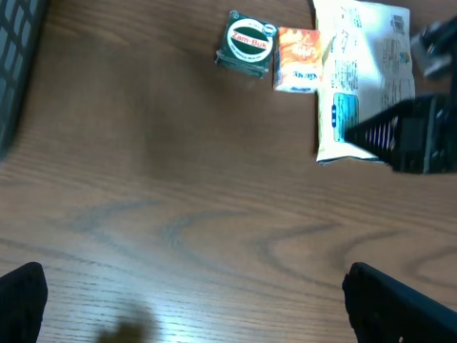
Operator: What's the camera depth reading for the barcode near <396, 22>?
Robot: That's 37.6cm.
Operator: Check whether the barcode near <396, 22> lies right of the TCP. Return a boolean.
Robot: true
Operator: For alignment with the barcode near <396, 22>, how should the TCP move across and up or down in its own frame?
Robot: It's 25.0cm to the right and 7.2cm up.
